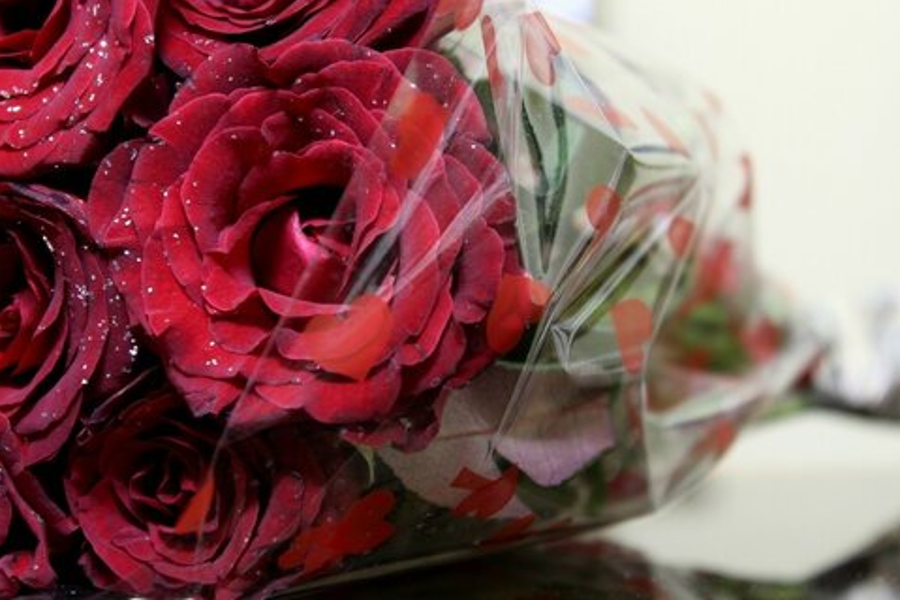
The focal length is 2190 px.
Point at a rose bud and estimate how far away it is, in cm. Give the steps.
Pixel: (314, 237)
Opposite edges: (100, 173), (510, 290)
Size in pixels = sqrt((510 - 100)^2 + (290 - 173)^2) = 426 px
True size ≈ 8.6 cm
Depth = focal length * true size / size in pixels = 2190 * 8.6 / 426 = 44.2 cm
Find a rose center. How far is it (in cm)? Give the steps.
Pixel: (303, 247)
Opposite edges: (286, 294), (324, 189)
Size in pixels = sqrt((324 - 286)^2 + (294 - 189)^2) = 112 px
True size ≈ 2.3 cm
Depth = focal length * true size / size in pixels = 2190 * 2.3 / 112 = 45.0 cm
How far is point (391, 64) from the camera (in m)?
0.45
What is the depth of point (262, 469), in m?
0.45
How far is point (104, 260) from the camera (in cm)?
44.9
